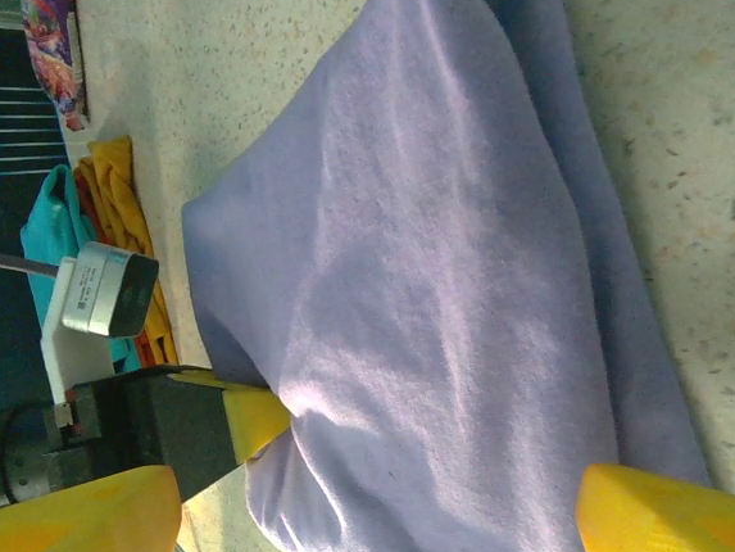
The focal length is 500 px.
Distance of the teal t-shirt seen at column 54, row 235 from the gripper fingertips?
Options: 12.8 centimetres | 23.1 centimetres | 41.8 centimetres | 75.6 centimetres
41.8 centimetres
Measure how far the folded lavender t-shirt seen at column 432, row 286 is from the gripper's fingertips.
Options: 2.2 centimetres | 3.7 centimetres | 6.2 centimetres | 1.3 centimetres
6.2 centimetres
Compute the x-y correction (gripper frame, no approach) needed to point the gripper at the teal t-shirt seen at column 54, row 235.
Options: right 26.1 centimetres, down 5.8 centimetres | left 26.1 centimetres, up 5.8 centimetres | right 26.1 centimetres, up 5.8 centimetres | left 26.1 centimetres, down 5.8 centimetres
left 26.1 centimetres, down 5.8 centimetres
